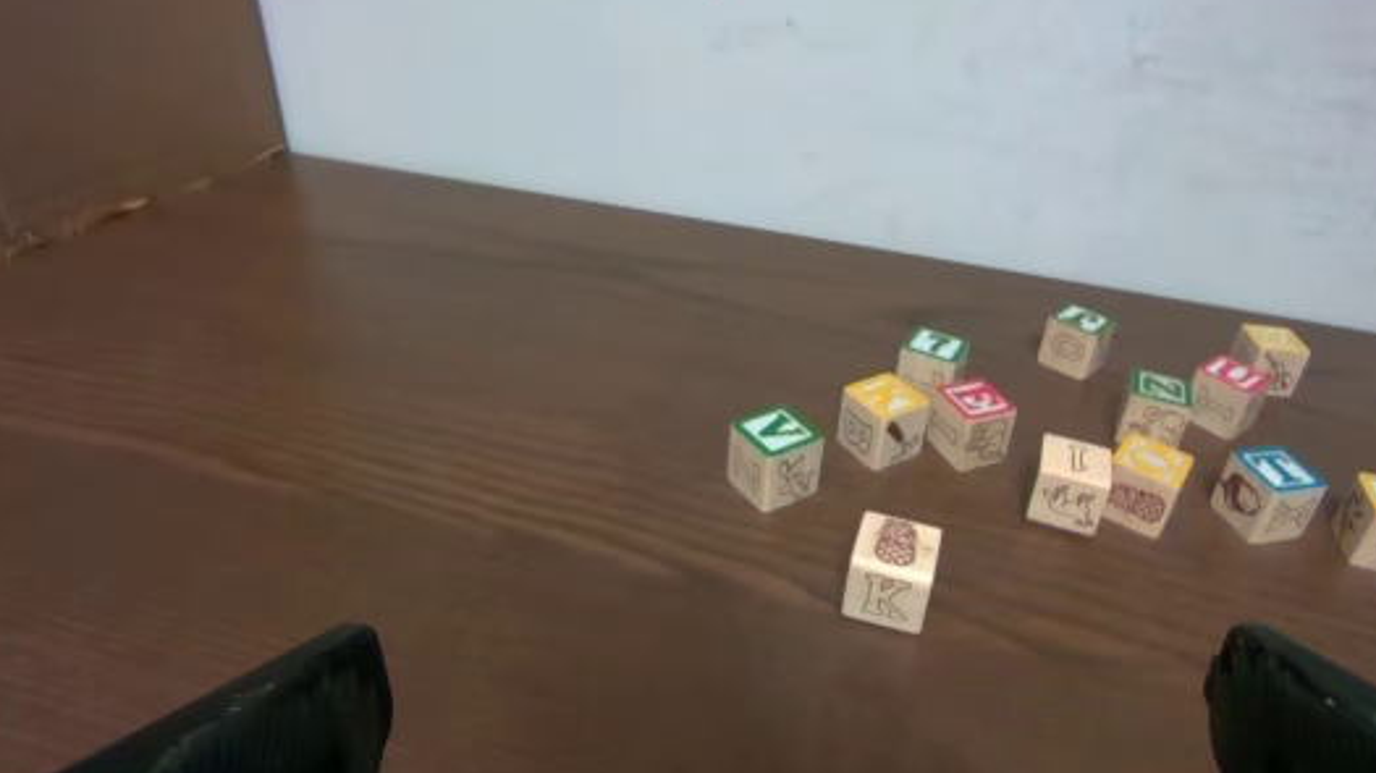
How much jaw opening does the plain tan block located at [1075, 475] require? 0.029 meters
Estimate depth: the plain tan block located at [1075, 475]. 0.359 meters
